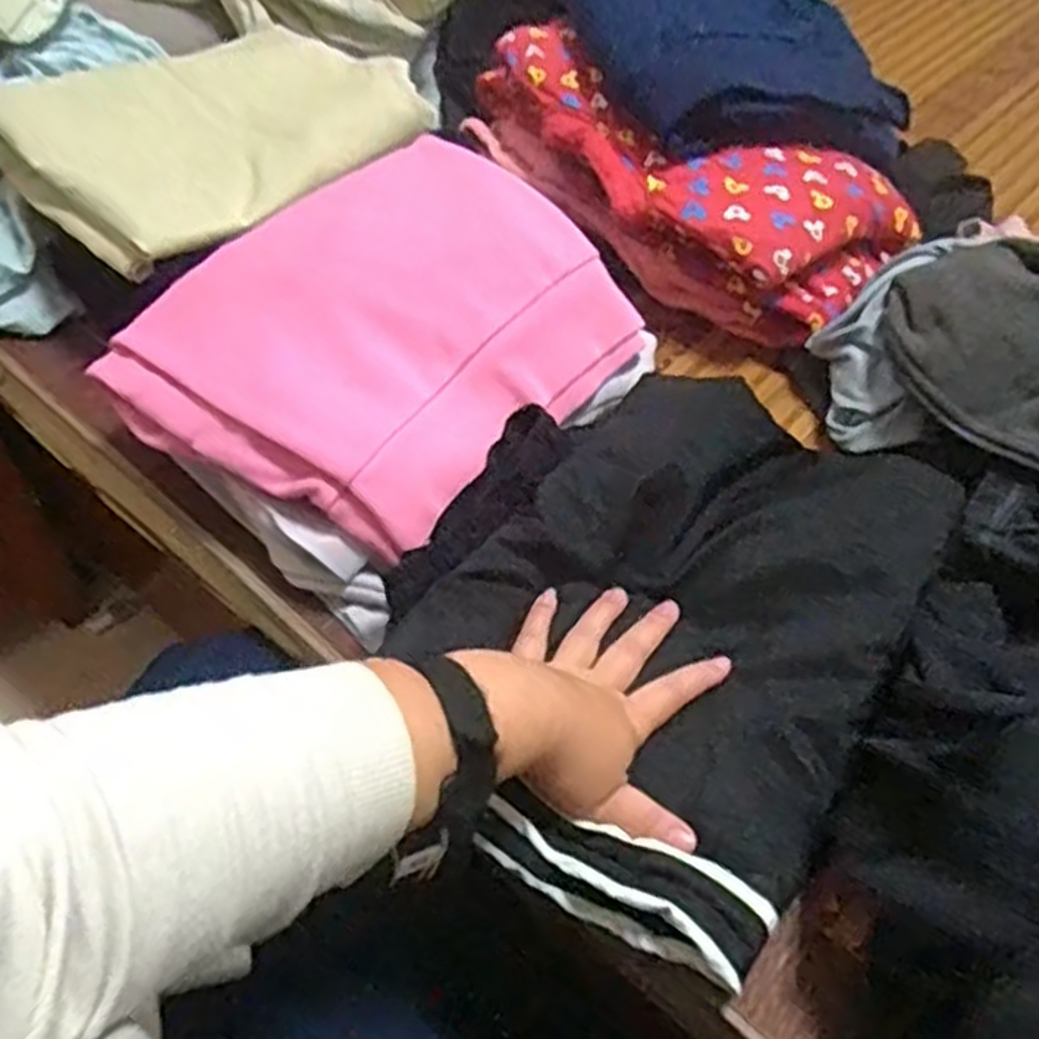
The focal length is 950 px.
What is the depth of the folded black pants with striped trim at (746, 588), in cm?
53.3
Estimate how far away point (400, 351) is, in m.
0.561
